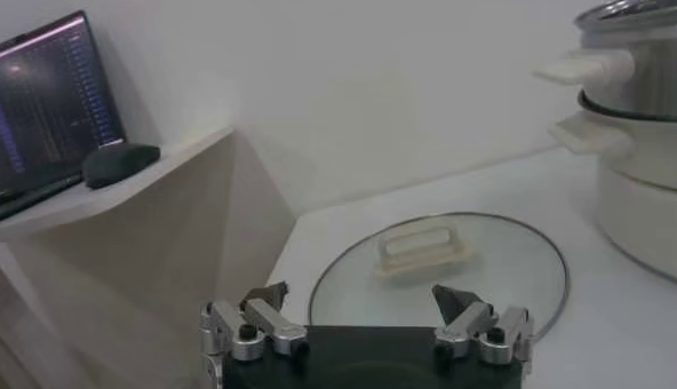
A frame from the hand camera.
(1) What's the range from the camera to the cover located at (438, 275)?
A: 41.6 centimetres
B: 81.9 centimetres
Solution: A
(2) What depth does the camera see the point at (251, 282) at?
A: 81.2 centimetres
B: 44.9 centimetres
Solution: A
(3) is the point at (150, 80) further away than 200 centimetres from cam
A: Yes
B: No
Solution: B
(4) Please tell me the depth of the point at (652, 285) as seen from the camera.
A: 17.5 centimetres
B: 9.8 centimetres
C: 31.4 centimetres
Solution: C
(5) Estimate the camera's range to the point at (429, 106).
A: 36.5 centimetres
B: 62.4 centimetres
C: 12.5 centimetres
D: 21.4 centimetres
Solution: B
(6) If I drew a straight line from the cover located at (438, 275) to the point at (251, 282), how long would it be?
A: 34.1 centimetres
B: 50.6 centimetres
Solution: B
(7) In this image, is the point at (238, 126) over 100 centimetres away from the camera?
A: No
B: Yes
Solution: A
(8) What distance separates the point at (414, 198) from the camera?
A: 43.7 centimetres
B: 62.4 centimetres
Solution: B
